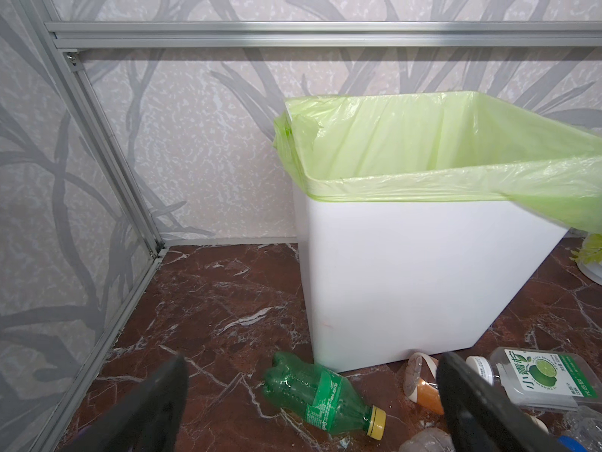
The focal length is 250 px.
Tell me how far into the scene pixel <73, 362> sits, measured from the camera.
In camera coordinates, pixel <73, 362> has a depth of 45.1 cm.
Is a green bottle in the frame?
yes
What's the camera's distance to pixel <449, 87>?
The distance between the lens and pixel <449, 87> is 44.9 cm.
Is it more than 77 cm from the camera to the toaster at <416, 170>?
I don't see any toaster in this image.
